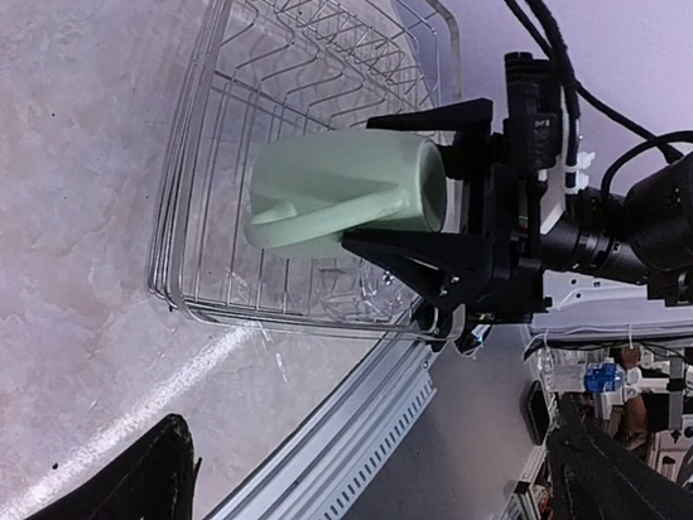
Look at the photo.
Estimate the sideways and vertical offset of the rack seen at (293,59) from the gripper's line of sight. Round it. Shift it 3 inches left and 1 inch up.
How far past the fingertips, in the pointing direction, is the mug seen at (321,184)? Round it. Estimated 6 inches.
tcp to the rack seen at (293,59) along the approach axis, how far
Round it. 17 inches forward.
